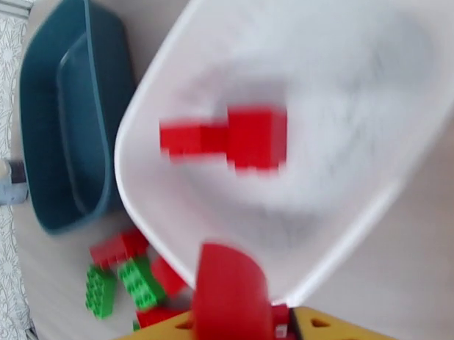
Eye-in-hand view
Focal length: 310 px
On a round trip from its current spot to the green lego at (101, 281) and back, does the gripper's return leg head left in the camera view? no
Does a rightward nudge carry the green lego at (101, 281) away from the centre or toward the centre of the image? toward the centre
